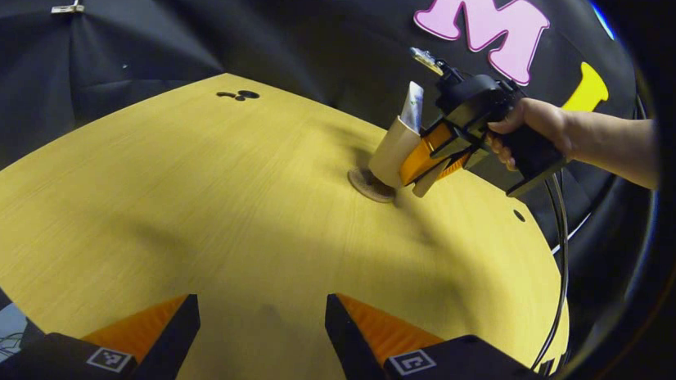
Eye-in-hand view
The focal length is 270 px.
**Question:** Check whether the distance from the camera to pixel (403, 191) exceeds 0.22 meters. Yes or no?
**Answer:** yes

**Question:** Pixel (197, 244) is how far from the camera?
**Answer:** about 0.210 meters

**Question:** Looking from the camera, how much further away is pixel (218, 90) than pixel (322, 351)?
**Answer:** about 0.327 meters

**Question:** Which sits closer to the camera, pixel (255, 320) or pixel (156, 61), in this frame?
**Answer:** pixel (255, 320)

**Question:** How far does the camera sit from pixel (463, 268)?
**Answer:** about 0.358 meters

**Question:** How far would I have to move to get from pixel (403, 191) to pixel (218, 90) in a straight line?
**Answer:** about 0.462 meters

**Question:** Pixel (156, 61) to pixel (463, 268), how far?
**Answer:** about 0.812 meters

